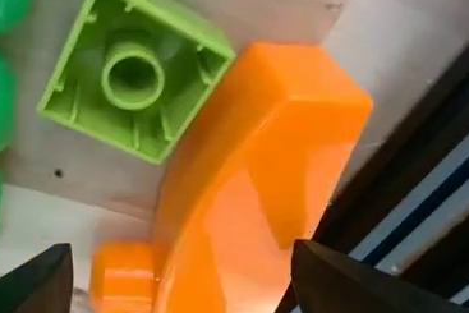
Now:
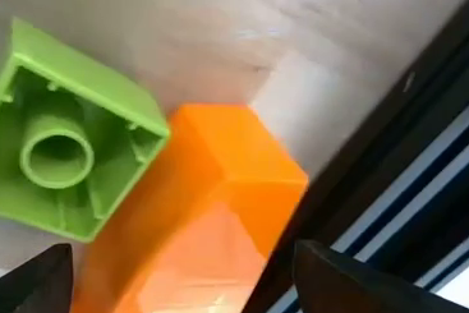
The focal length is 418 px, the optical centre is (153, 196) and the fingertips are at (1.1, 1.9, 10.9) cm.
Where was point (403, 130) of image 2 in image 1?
out of view
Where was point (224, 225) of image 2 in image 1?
[287, 143]
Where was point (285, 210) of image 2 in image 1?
[347, 135]
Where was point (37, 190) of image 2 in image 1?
[116, 114]
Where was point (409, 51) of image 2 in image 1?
out of view
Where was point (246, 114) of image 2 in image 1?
[317, 52]
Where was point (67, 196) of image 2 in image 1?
[141, 123]
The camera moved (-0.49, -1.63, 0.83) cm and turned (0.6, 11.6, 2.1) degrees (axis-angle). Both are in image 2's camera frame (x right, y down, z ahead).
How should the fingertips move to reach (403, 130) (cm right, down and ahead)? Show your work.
Same point in image 1: out of view, so can't triangulate
Depth ≈ 11.1 cm
Right of the camera = (x - centre x) × depth / focal length = (403 - 153) × 11.1 / 418 = 6.6 cm
Down from the camera = (y - centre y) × depth / focal length = (130 - 196) × 11.1 / 418 = -1.8 cm
Offset = (right, down, depth) - fingertips = (6.6, -1.8, 11.1) - (1.1, 1.9, 10.9) = (5.5, -3.7, 0.2) cm
Is that point where the fingertips would close? no
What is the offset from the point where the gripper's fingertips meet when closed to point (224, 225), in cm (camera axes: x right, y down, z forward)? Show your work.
Same point in image 1: (287, 143)
Lens distortion: small
With the camera's turn undone = (287, 143) rotated by (-0.6, -11.6, -2.1) degrees = (196, 146)
Parallax in y = 146 - 225 = -79 px
Pixels from centre = 146 - 196 = -50 px
Depth = (focal length × move down - pixels from centre × move ahead) / parallax = (418 × (-1.63) - (-50) × 0.83) / (-79) = (-681.34 - (-41.5)) / (-79) = -639.84 / (-79) = 8.1 cm
Right of the camera = (x - centre x) × depth / focal length = (224 - 153) × 8.1 / 418 = 1.4 cm
Down from the camera = (y - centre y) × depth / focal length = (225 - 196) × 8.1 / 418 = 0.6 cm
Offset = (right, down, depth) - fingertips = (1.4, 0.6, 8.1) - (1.1, 1.9, 10.9) = (0.3, -1.3, -2.8) cm
Is that point where the fingertips would close? no
